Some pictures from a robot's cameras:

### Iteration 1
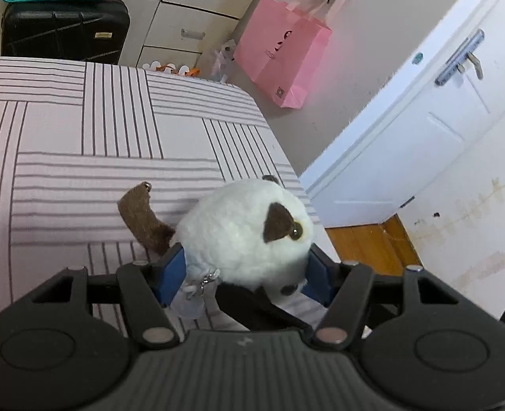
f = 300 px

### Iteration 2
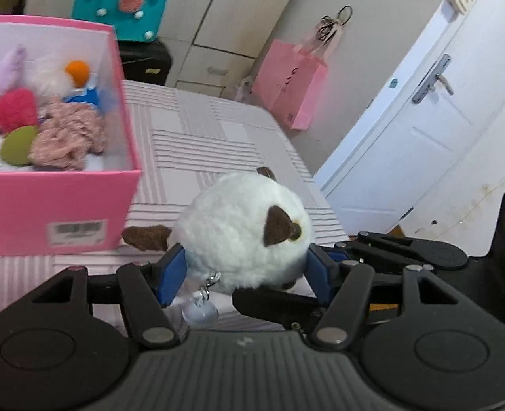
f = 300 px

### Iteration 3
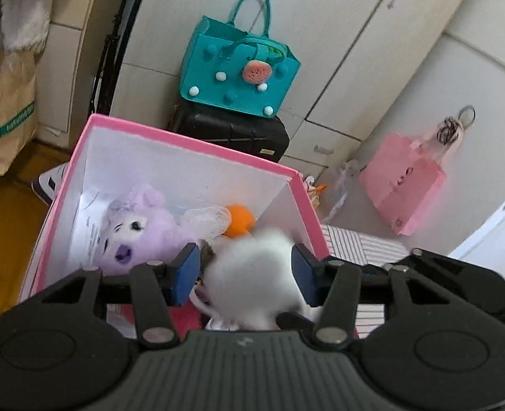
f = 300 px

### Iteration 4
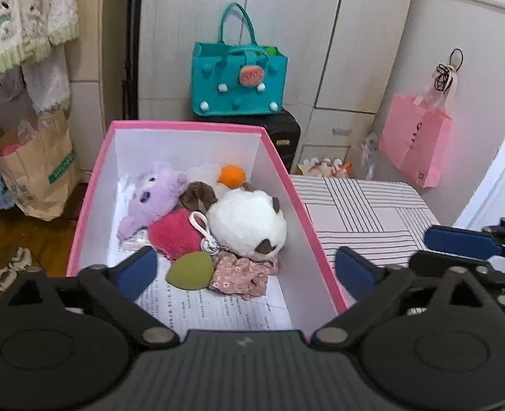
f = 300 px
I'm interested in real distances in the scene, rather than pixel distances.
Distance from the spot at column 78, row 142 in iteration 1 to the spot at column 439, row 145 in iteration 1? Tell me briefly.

That's roughly 122.9cm.

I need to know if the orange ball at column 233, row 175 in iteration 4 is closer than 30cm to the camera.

No

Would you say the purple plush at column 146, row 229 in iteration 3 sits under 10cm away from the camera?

No

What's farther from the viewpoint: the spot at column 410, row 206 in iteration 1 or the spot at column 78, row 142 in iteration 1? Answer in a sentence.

I'd go with the spot at column 410, row 206 in iteration 1.

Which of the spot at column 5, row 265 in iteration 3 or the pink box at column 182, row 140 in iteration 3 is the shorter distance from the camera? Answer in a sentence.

The pink box at column 182, row 140 in iteration 3 is closest.

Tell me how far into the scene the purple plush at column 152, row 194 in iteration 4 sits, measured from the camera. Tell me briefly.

It's 30.9cm away.

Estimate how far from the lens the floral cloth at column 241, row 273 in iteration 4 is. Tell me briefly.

That's 29.3cm.

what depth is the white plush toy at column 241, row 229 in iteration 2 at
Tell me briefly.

It's 13.9cm away.

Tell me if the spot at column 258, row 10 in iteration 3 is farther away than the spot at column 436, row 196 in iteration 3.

No

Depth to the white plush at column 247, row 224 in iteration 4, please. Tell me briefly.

That's 29.3cm.

